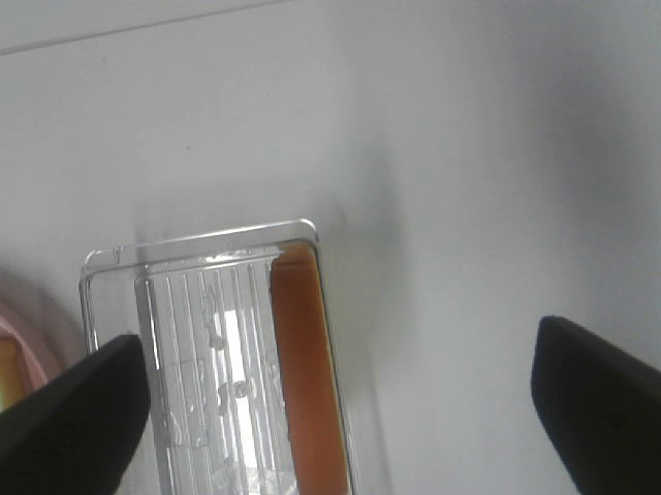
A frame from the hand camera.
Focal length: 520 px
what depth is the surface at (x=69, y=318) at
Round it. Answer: ~0.34 metres
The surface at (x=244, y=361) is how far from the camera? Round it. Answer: ~0.33 metres
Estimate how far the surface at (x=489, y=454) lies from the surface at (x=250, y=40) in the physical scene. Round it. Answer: ~0.30 metres
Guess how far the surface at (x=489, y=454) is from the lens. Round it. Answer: ~0.31 metres
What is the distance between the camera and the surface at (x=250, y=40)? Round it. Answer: ~0.34 metres
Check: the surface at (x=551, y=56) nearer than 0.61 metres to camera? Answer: yes
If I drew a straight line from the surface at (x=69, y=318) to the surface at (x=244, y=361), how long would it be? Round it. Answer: ~0.12 metres
